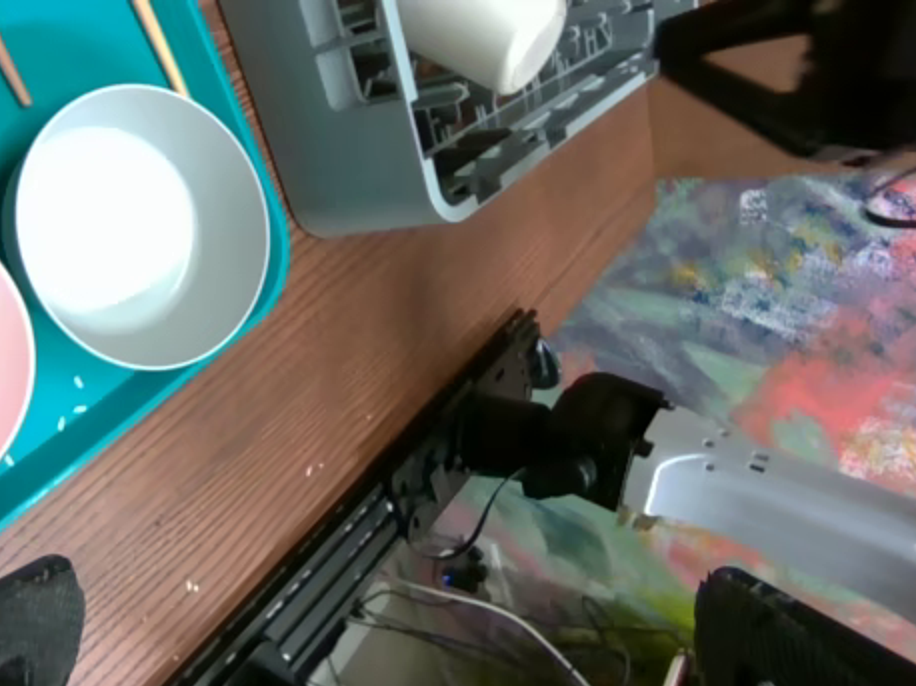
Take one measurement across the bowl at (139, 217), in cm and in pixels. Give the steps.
Actual size ~ 11.5 cm
Edge pixels: (52, 318), (233, 137)
Size in pixels = sqrt((233 - 52)**2 + (318 - 137)**2) = 256 px
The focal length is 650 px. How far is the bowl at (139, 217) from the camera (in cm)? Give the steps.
Depth = focal length * actual size / size in pixels = 650 * 11.5 / 256 = 29.2 cm
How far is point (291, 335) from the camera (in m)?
0.41
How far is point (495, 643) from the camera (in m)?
1.63
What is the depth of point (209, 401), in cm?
36.6
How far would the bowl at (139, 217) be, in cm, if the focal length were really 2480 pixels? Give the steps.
Depth = focal length * actual size / size in pixels = 2480 * 11.5 / 256 = 111.4 cm
